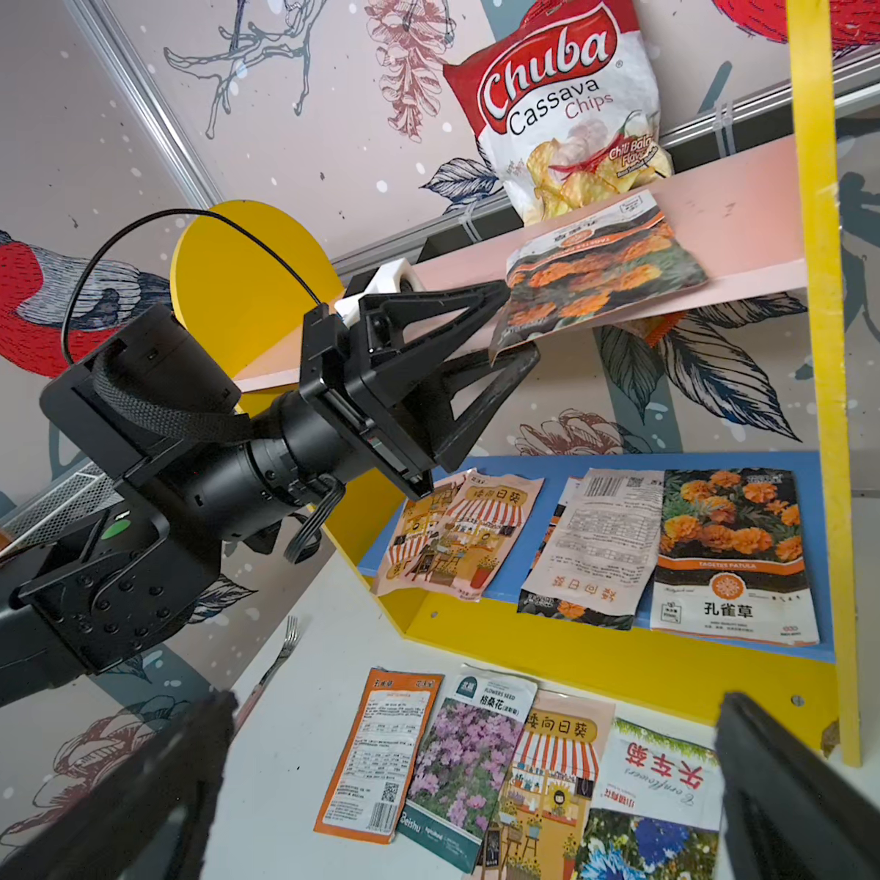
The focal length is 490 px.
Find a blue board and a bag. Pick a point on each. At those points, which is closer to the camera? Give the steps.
Blue board: pixel (554, 468), depth ≈ 60.2 cm
Bag: pixel (559, 93), depth ≈ 43.7 cm
Compare the depths: 43.7 < 60.2
Closer to the camera: bag
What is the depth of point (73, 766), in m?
0.66
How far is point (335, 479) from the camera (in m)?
0.26
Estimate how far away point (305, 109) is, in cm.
65.8
